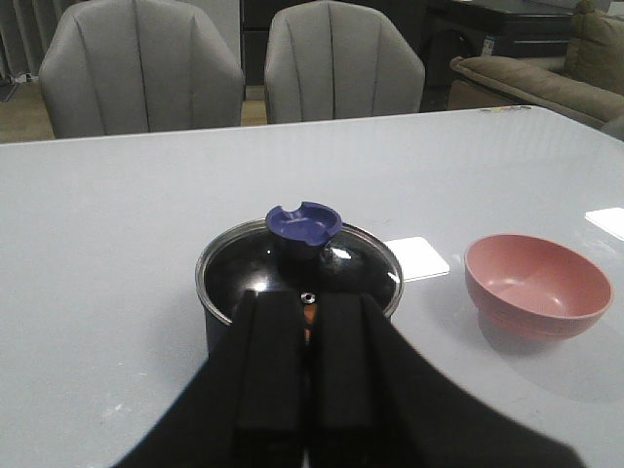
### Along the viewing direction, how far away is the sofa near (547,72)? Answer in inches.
60.5 inches

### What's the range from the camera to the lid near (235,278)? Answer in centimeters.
39.7 centimeters

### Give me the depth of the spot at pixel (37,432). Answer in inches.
14.1 inches

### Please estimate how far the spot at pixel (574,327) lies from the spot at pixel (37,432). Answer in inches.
17.1 inches

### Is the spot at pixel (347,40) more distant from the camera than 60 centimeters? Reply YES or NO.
YES

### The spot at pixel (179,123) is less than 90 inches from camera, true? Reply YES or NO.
YES

